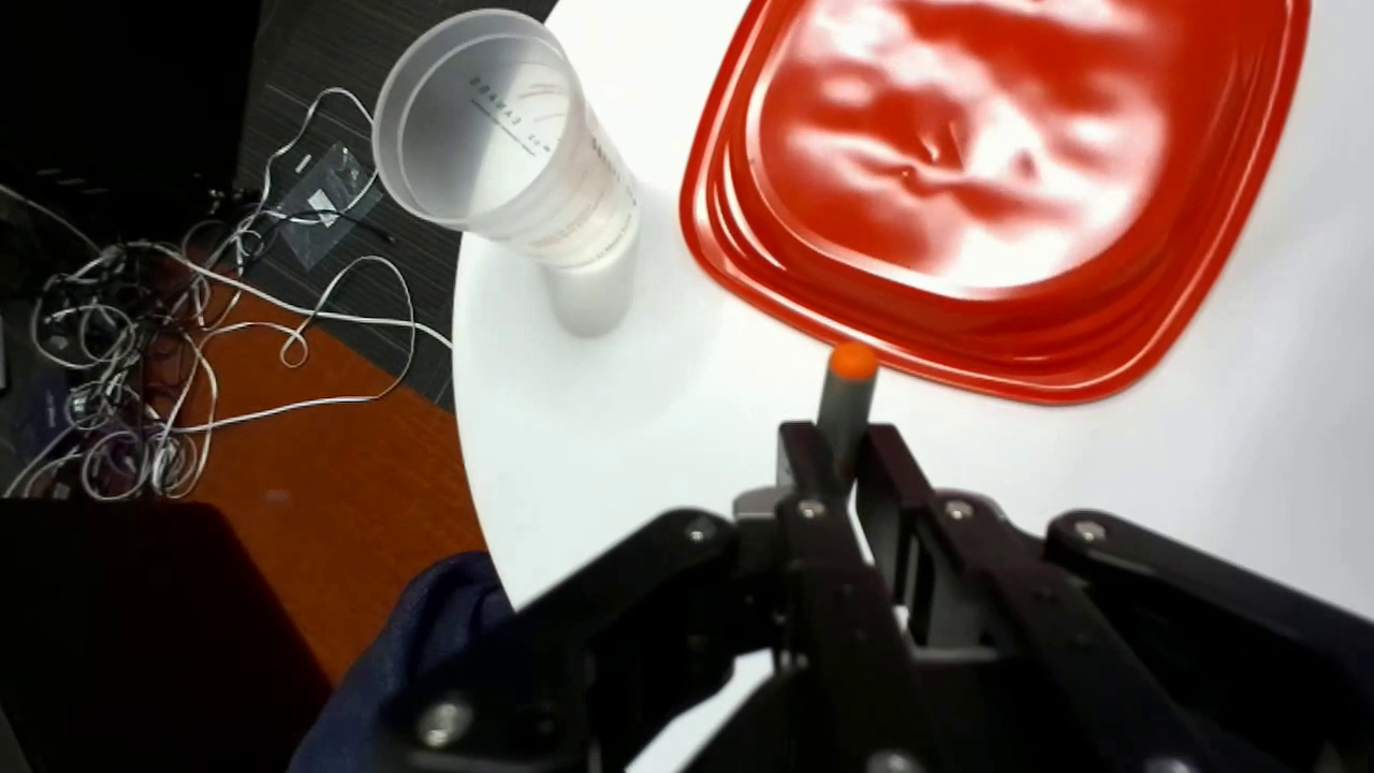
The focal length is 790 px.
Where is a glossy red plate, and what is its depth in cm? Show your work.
Location: (980, 162)
Endpoints: (681, 201), (1252, 201)
Size in pixels = 1252 - 681 = 571 px
True size ~ 25.0 cm
Distance = focal length * true size / size in pixels = 790 * 25.0 / 571 = 34.6 cm
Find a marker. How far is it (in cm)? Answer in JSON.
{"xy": [851, 374], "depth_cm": 15.5}
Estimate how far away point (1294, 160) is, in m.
0.328
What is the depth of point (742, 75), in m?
0.397
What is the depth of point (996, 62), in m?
0.348
